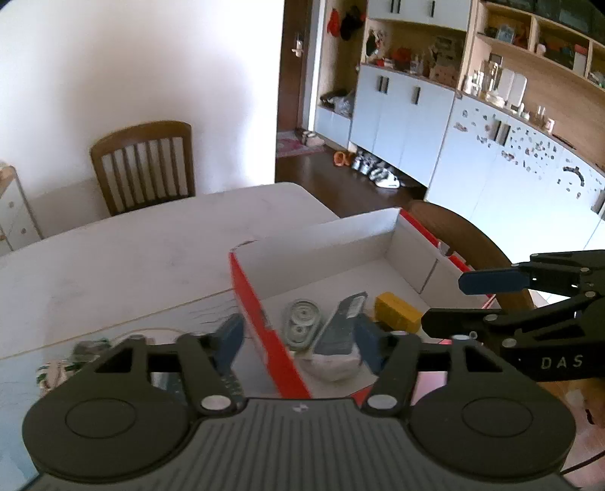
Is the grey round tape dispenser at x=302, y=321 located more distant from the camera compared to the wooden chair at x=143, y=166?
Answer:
Nope.
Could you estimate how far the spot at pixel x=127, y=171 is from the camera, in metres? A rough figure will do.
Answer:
1.04 m.
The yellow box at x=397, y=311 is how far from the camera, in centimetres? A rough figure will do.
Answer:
37 cm.
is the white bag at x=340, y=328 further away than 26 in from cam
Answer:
Nope.
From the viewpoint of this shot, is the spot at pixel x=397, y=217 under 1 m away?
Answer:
Yep.
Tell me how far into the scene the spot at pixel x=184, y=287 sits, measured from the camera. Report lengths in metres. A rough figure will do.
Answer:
0.43 m.
